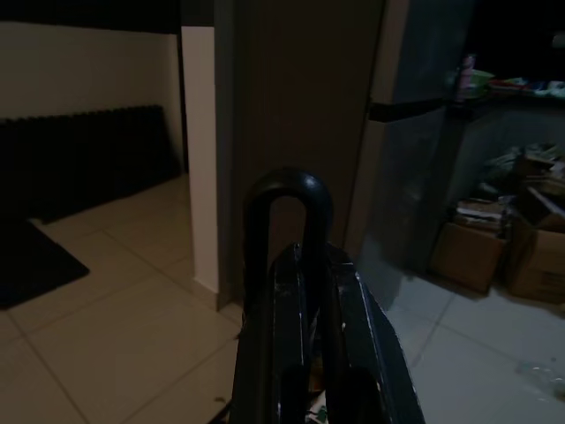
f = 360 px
Give me the range from the camera to the spot at pixel (x=245, y=46). In inches, please. Round it.
Answer: 38
Estimate the distance between the camera and the spot at pixel (x=341, y=125). In inches, please. Round it.
Answer: 35
What's the camera depth reading for the spot at pixel (x=348, y=334) in inches? Round it.
Answer: 3
Looking at this photo, is the spot at pixel (x=358, y=189) or the spot at pixel (x=207, y=283) farther from where the picture was taken?
Answer: spot at pixel (x=207, y=283)
What's the camera depth reading for the spot at pixel (x=397, y=73) in inches? Round it.
Answer: 31
How far back from the lens is the spot at pixel (x=396, y=77) in inches? Round it.
Answer: 31
